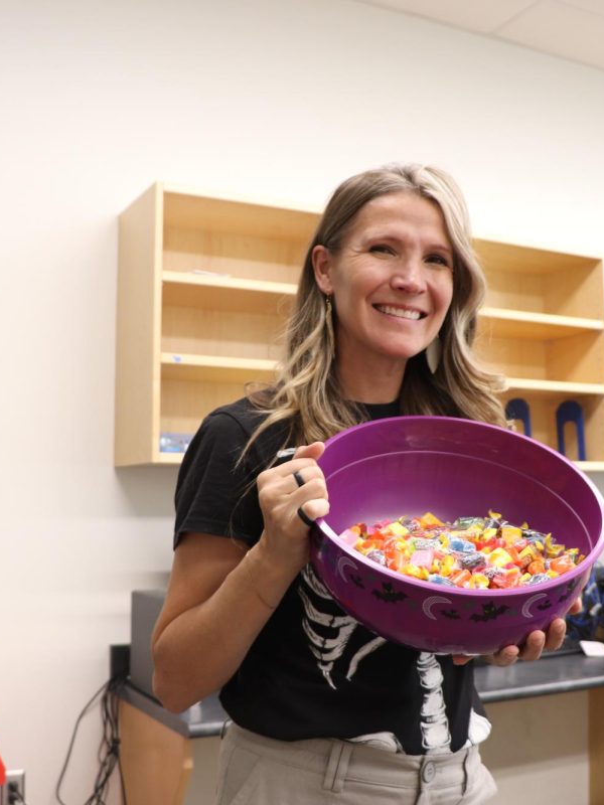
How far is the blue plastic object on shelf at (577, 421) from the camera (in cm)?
323.8
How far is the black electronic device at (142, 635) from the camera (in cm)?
238.3
